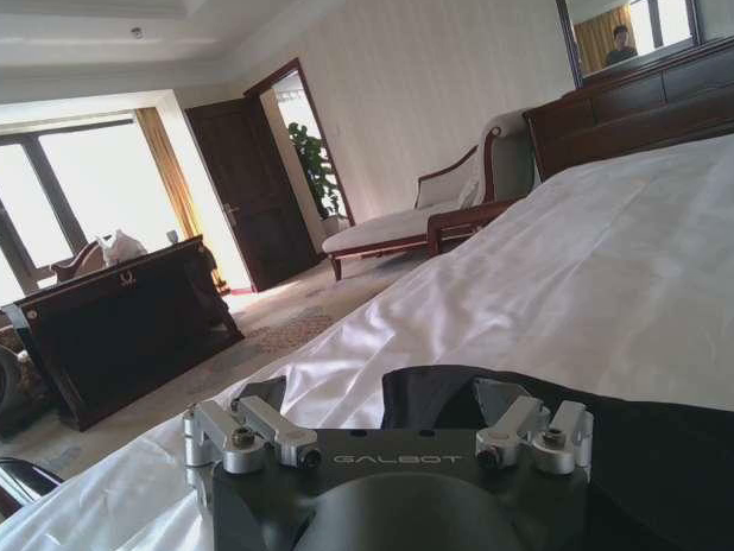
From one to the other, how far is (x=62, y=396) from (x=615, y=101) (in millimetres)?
3635

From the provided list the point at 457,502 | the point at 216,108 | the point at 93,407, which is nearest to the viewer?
the point at 457,502

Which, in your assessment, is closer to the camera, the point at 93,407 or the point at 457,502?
the point at 457,502

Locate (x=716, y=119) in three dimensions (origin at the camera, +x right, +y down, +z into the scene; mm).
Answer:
(1817, -812, 2435)

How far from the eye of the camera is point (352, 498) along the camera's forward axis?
4.21 inches

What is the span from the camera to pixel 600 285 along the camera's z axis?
0.564 m

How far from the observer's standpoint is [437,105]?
382.4cm

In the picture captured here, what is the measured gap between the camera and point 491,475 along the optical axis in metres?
0.121

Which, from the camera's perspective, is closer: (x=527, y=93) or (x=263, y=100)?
(x=527, y=93)

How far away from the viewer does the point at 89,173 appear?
4.741m

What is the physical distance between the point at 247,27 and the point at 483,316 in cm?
468.3

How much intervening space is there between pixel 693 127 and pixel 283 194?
389.7cm

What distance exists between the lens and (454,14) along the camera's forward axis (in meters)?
3.493

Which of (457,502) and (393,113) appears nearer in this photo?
(457,502)

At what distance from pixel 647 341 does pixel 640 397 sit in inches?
3.26

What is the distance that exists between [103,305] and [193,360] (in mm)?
661

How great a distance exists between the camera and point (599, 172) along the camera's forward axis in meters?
1.304

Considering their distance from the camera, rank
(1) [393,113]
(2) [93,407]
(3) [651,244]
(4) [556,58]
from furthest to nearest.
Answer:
(1) [393,113] → (4) [556,58] → (2) [93,407] → (3) [651,244]

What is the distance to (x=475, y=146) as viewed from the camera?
12.294 ft

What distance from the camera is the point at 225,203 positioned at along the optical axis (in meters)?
4.790

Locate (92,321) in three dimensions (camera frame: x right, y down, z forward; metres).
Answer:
(-1.709, 0.285, 2.835)

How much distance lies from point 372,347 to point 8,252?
492.1 centimetres

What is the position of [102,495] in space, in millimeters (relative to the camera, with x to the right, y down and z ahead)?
(-273, 228, 467)
